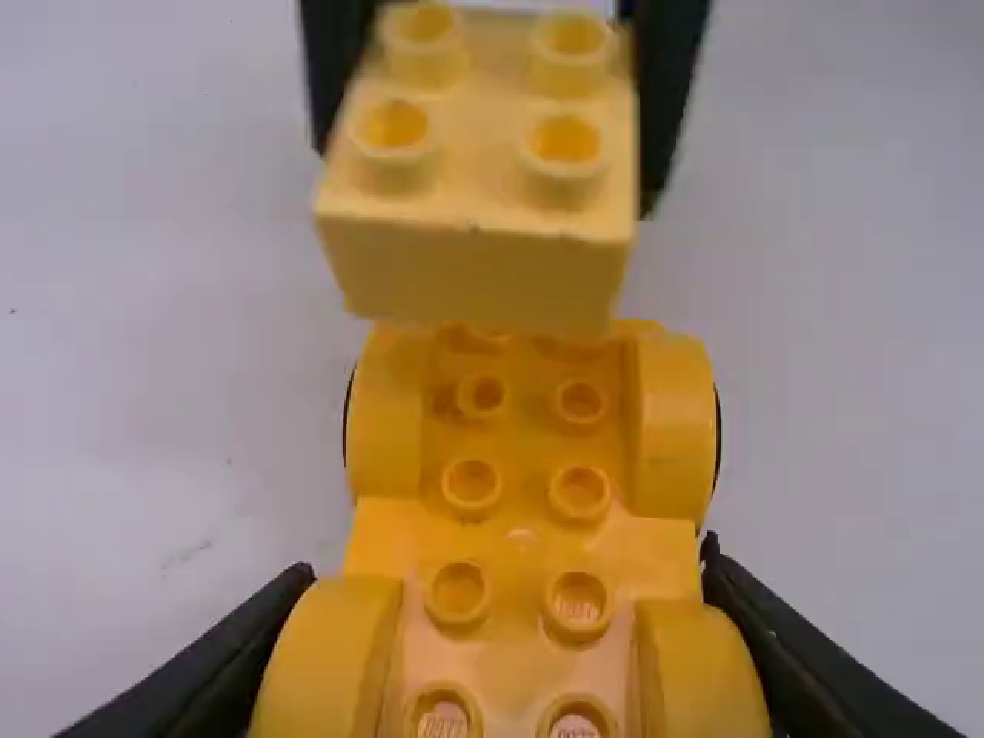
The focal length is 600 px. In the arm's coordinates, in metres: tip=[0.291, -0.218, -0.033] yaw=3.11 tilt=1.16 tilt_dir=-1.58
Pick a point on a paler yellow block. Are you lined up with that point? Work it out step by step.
Paler yellow block: at (478, 254)
Going straight down, the gripper lands at: (508, 592)
Gap right in the picture ≈ 0.002 m
Gap up in the picture ≈ 0.012 m
Picture right, in the arm's axes = (cos(yaw), sin(yaw)) = (cos(3.11), sin(3.11)) = (-1.000, 0.032)
Picture up, in the arm's axes = (-sin(yaw), cos(yaw)) = (-0.032, -1.000)
Move = gap right × picture right + gap up × picture up = 0.002 × (-1.000, 0.032) + 0.012 × (-0.032, -1.000) = (-0.002, -0.012) m
Goal = tip + move = (0.291, -0.218) + (-0.002, -0.012) = (0.289, -0.230) m
Distance to move = √((-0.002)² + (-0.012)²) = 0.012 m
Lined up (within 0.02 m)? 0.012 < 0.02, so yes
